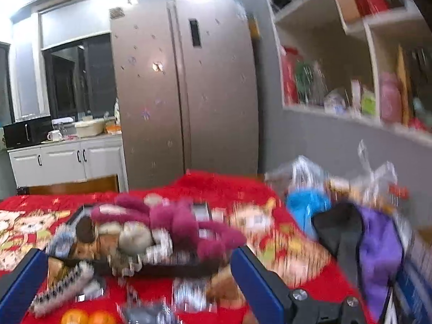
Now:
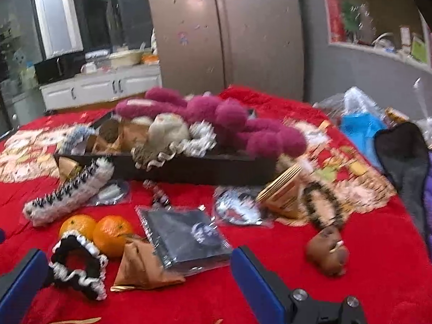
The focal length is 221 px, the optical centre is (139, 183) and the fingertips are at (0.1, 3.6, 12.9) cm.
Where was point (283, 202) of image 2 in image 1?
[225, 292]
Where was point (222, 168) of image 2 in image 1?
[178, 268]
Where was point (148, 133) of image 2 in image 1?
[119, 240]
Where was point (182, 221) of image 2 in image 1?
[151, 314]
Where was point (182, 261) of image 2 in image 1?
out of view
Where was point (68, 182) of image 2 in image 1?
[58, 282]
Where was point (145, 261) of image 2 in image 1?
out of view
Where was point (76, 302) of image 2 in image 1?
out of view
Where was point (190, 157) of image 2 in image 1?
[153, 266]
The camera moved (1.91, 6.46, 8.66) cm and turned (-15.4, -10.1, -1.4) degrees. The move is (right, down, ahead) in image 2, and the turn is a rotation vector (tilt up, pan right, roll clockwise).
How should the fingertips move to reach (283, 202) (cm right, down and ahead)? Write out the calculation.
Same point in image 1: (225, 292)
Lens distortion: too large to triangulate
Depth ≈ 18.6 cm
Right of the camera ≈ 14.4 cm
Down from the camera ≈ 1.9 cm
From the fingertips = (right, down, depth) - fingertips = (14.4, 1.9, 18.6) - (0.1, 3.6, 12.9) = (14.3, -1.7, 5.7) cm
Between the fingers? no
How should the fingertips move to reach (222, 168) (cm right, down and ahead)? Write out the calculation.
Same point in image 1: (178, 268)
Lens distortion: too large to triangulate
Depth ≈ 24.0 cm
Right of the camera ≈ 9.5 cm
Down from the camera ≈ -1.7 cm
From the fingertips = (right, down, depth) - fingertips = (9.5, -1.7, 24.0) - (0.1, 3.6, 12.9) = (9.4, -5.3, 11.1) cm
Between the fingers? no
